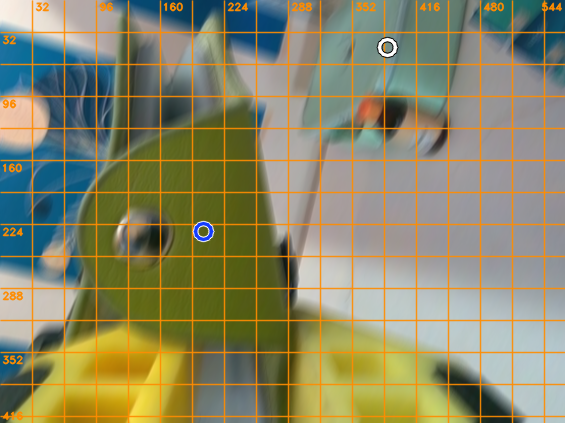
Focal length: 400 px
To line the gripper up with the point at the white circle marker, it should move 167 mm to the right and 3 mm up.
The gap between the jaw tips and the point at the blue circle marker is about 34 mm.
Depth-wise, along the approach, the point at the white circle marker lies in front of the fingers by 406 mm.
